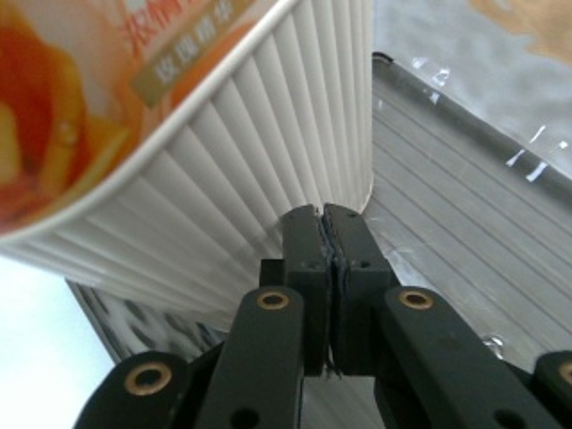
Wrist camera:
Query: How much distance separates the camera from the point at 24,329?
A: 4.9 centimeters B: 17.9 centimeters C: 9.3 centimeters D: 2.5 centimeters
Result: B: 17.9 centimeters
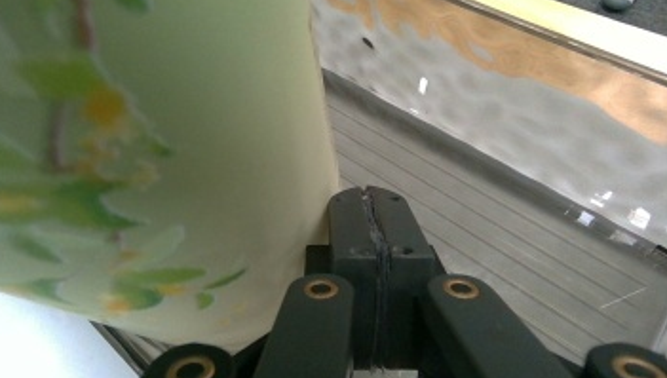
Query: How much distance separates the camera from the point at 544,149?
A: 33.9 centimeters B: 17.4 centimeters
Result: B: 17.4 centimeters
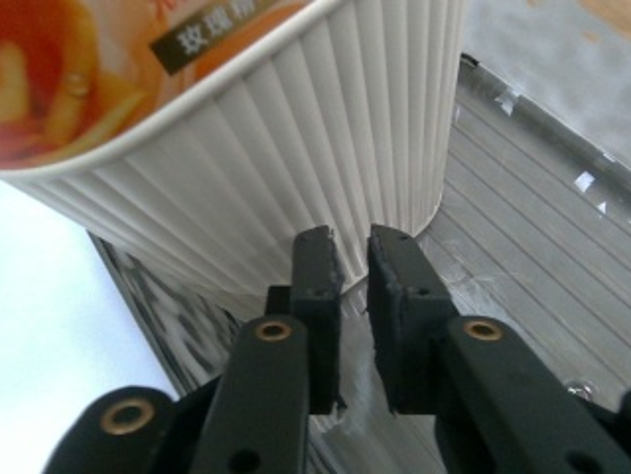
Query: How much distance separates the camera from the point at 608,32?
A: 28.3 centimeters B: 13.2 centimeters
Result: B: 13.2 centimeters
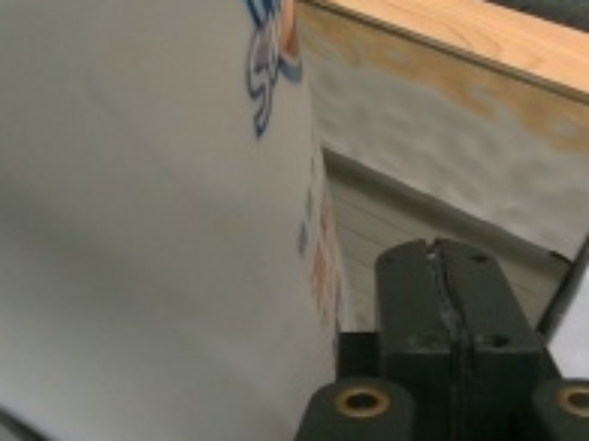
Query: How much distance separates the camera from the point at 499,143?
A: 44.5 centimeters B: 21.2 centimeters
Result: B: 21.2 centimeters
